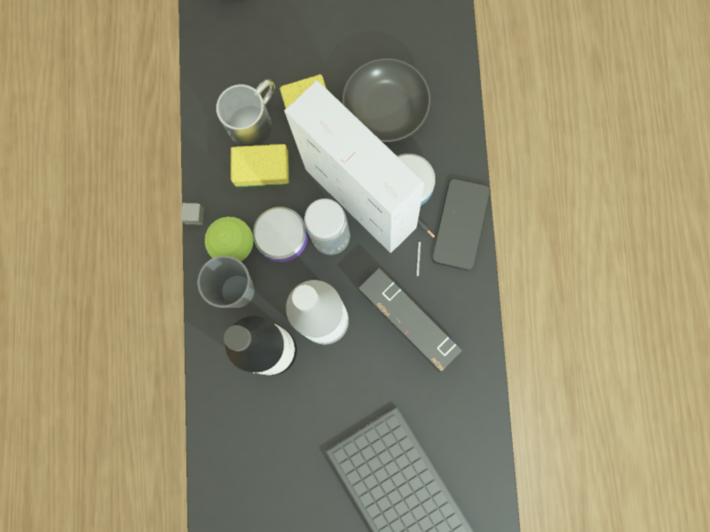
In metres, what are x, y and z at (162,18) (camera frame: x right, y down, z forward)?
(-0.567, -0.732, 2.215)

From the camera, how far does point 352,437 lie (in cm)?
115.8

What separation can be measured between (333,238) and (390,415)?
29.0 cm

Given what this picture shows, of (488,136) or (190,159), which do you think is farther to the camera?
(488,136)

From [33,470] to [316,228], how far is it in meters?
1.369

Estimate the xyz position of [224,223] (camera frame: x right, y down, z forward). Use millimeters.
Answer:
(-202, -66, 1169)

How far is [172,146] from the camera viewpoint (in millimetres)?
2148

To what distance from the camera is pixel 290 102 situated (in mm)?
1227

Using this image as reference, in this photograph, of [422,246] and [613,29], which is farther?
[613,29]

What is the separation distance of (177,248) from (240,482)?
1.057 metres

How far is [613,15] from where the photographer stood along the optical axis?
2.158 meters

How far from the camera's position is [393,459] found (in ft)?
3.772

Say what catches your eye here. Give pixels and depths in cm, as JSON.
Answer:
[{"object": "bowl", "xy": [388, 98], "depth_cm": 125.6}, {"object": "phone", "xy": [461, 224], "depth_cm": 121.2}, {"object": "box", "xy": [409, 320], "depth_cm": 115.9}, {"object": "jar", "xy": [327, 226], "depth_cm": 108.7}]

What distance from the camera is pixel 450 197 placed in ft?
4.002

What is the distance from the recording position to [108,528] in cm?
198.1

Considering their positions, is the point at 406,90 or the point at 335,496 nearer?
the point at 335,496

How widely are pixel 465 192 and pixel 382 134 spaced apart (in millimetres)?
167

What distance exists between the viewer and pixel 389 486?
1141 mm
